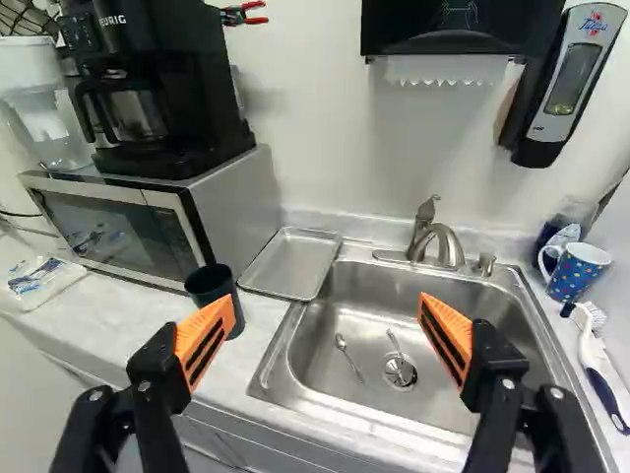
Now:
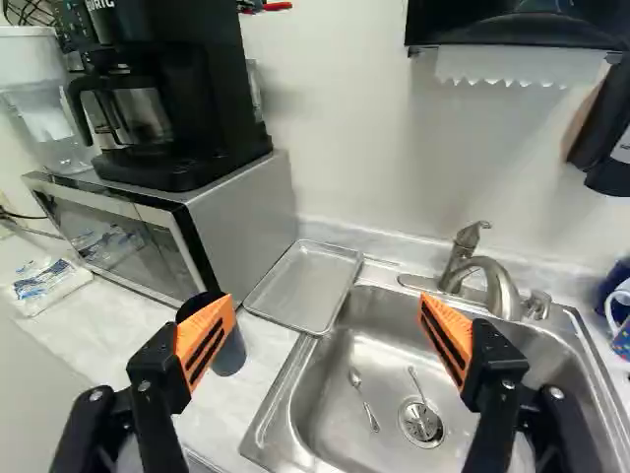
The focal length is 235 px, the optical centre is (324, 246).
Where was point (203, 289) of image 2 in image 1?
[203, 264]
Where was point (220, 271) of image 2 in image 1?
[217, 250]
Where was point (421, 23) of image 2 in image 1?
[372, 37]
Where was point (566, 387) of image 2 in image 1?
[511, 327]
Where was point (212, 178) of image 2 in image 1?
[206, 168]
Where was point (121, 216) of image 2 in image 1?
[125, 203]
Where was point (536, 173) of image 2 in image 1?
[476, 156]
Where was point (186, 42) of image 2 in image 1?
[182, 51]
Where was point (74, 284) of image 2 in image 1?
[69, 279]
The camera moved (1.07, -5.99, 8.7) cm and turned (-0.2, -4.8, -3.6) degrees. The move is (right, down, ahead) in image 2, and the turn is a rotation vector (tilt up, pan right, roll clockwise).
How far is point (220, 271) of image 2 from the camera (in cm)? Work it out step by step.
Same point in image 1: (217, 250)
Lens distortion: small
Without the rotation = (217, 250) rotated by (0.2, 4.8, 3.6) degrees = (240, 243)
Shift in y = 243 - 271 = -28 px
Pixels from centre = 243 - 246 = -3 px
Depth = (focal length · move down - pixels from centre · move ahead) / shift = (235 · (-5.99) - (-3) · 8.7) / (-28) = (-1407.65 - (-26.1)) / (-28) = -1381.55 / (-28) = 49.3 cm
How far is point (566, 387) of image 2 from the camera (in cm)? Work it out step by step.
Same point in image 1: (511, 327)
Lens distortion: too large to triangulate
Estimated depth ≈ 48.6 cm
